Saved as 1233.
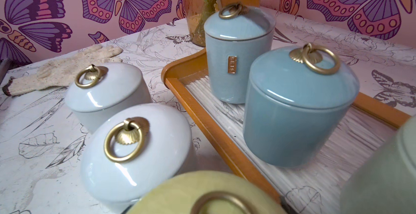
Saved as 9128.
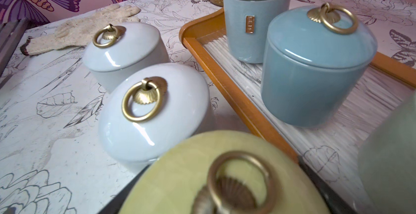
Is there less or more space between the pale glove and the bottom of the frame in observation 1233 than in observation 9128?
less
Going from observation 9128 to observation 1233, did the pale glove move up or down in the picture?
down
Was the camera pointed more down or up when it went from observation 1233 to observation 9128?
down
